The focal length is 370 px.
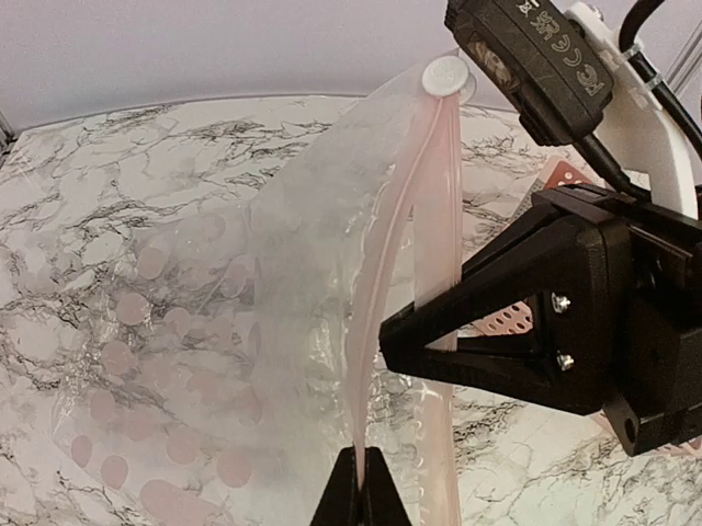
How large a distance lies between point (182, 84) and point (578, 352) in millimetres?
564

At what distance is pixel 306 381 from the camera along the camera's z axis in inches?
11.78

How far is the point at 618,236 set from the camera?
8.7 cm

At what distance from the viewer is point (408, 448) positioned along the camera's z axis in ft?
0.921

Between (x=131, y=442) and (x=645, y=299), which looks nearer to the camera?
(x=645, y=299)

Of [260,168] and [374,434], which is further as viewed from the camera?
[260,168]

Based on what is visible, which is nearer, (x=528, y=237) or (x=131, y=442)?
(x=528, y=237)

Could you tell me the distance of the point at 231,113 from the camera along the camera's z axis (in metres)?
0.448

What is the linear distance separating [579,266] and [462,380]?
57mm

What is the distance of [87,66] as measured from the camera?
15.10 inches

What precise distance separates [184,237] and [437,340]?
310mm

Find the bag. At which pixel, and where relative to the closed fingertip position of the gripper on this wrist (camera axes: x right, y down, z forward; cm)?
[296, 274], offset (-5.8, -4.9, 25.1)

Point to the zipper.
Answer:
(372,284)

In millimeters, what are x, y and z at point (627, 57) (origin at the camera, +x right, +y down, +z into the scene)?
(75, -59, 72)

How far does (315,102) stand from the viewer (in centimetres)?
47.2

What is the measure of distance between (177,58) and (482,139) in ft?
1.453

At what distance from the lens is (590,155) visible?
0.097 meters

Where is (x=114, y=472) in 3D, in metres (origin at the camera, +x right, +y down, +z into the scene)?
(-0.208, 0.173, 0.237)

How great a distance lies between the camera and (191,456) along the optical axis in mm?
257

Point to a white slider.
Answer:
(444, 76)
